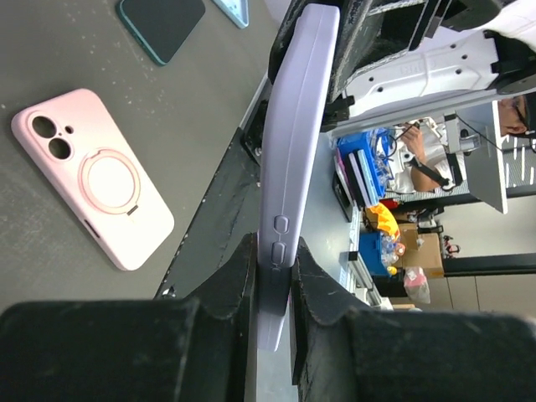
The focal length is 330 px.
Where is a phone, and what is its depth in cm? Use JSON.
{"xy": [69, 134], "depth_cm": 25.0}
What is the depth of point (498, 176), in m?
0.93
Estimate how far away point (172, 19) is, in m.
0.39
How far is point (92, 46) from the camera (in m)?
0.29
